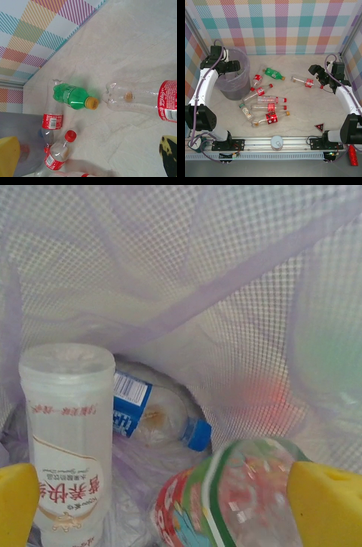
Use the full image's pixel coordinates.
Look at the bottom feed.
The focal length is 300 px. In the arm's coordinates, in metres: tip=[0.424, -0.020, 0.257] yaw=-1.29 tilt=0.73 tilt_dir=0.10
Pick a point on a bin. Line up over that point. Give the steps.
Bin: at (172, 276)
Going straight down, the gripper lands at: (127, 455)
Offset right in the picture ≈ 0.011 m
Offset up in the picture ≈ 0.092 m
Picture right, in the arm's axes = (cos(yaw), sin(yaw)) = (cos(-1.29), sin(-1.29)) = (0.277, -0.961)
Picture up, in the arm's axes = (-sin(yaw), cos(yaw)) = (0.961, 0.277)
Move = offset right · picture right + offset up · picture up = 0.011 · (0.277, -0.961) + 0.092 · (0.961, 0.277) = (0.091, 0.015) m
New position = tip + move = (0.424, -0.020) + (0.091, 0.015) = (0.515, -0.005) m
Distance to move = √(0.091² + 0.015²) = 0.092 m
Lined up before moving (within 0.02 m)? 0.092 ≥ 0.02, so no
